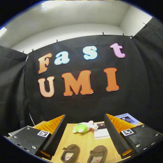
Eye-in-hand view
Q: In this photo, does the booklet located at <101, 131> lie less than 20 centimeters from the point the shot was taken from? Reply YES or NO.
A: NO
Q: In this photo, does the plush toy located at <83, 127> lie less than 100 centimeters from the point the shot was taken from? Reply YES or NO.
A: YES
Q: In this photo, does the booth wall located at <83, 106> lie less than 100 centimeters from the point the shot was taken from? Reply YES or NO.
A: YES
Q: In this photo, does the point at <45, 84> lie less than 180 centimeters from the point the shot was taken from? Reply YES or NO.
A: YES
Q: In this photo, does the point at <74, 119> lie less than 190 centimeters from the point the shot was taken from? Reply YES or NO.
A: YES
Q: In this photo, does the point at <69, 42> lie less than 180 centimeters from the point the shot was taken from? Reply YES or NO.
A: YES
